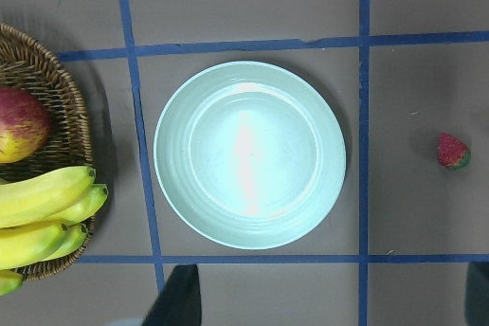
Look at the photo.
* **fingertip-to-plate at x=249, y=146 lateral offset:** left: 0.072 m
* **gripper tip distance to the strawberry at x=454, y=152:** 0.312 m
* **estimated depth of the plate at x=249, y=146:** 0.466 m
